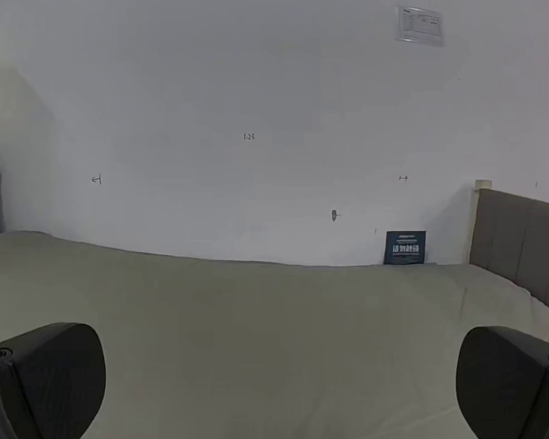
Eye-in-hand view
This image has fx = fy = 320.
The point at <153, 390> has a depth from the camera of 49 cm.
Of the point at <208, 149> and the point at <109, 355>, the lower depth value goes to the point at <109, 355>.
Behind the point at <515, 210>, at a greater camera distance, sits the point at <424, 176>, by 30 cm.
